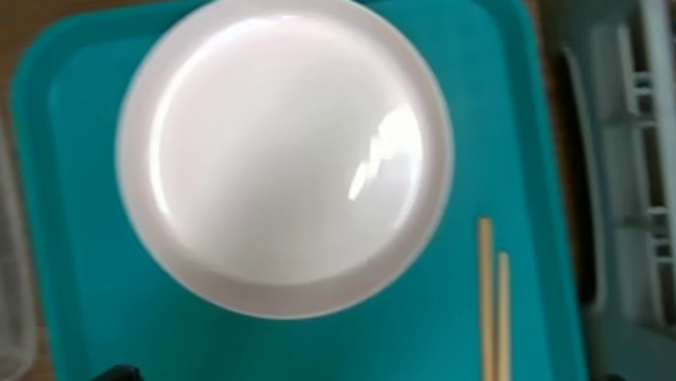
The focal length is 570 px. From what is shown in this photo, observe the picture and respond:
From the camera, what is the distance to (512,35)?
0.33 meters

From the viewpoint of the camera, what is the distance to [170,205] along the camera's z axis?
335mm

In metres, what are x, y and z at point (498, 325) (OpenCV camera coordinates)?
(0.097, 0.082, 0.338)

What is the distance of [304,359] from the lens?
1.119ft

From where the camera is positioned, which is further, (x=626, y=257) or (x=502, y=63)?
(x=502, y=63)

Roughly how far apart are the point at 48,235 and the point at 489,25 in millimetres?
288

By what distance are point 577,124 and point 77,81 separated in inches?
11.69

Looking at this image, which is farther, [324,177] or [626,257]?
[324,177]

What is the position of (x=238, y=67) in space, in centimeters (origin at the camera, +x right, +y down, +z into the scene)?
(-5.8, -7.2, 33.6)

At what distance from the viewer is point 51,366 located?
34.4 centimetres

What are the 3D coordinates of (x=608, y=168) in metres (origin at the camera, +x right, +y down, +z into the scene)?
(0.144, -0.012, 0.294)

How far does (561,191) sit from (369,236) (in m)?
0.12

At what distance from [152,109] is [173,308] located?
118 mm

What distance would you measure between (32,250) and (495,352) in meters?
0.28

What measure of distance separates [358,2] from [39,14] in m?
0.19

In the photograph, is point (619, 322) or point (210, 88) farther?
point (210, 88)

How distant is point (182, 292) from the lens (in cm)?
34.3

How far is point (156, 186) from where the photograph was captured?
13.16 inches

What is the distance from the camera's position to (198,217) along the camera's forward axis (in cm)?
33.6

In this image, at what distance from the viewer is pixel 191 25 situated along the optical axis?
1.063 ft

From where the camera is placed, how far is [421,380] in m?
0.34
